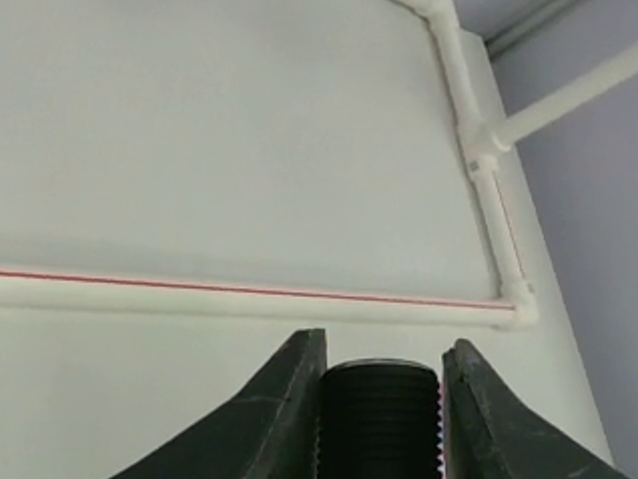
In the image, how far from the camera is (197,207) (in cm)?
59.0

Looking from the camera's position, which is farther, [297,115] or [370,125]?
[370,125]

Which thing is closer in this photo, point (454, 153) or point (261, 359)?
point (261, 359)

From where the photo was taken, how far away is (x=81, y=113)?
55.6cm

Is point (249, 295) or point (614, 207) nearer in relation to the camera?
point (249, 295)

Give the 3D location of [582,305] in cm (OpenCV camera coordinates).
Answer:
(31.6, 7.9, 91.6)

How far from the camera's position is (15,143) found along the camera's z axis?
1.689 ft

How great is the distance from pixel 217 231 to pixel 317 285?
0.318ft

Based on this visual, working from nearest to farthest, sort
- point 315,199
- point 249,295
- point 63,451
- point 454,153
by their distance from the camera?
point 63,451 < point 249,295 < point 315,199 < point 454,153

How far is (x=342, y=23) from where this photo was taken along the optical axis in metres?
0.810

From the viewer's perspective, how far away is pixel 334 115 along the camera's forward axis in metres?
0.740

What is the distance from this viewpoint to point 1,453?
43.0cm

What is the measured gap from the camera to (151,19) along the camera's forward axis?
2.084 feet

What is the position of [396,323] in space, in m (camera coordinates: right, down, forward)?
(0.068, 0.073, 0.677)

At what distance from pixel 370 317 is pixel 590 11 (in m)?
0.549

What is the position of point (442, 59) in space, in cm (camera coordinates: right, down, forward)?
(14.5, -21.0, 91.1)

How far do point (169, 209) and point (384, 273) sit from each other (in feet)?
0.699

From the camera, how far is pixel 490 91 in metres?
0.975

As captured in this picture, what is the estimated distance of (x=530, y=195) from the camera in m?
0.987

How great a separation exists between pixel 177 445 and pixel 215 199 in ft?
1.696

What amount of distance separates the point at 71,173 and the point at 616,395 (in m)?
0.649

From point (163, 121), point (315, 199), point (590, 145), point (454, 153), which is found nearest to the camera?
point (163, 121)

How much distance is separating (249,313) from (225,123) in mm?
167
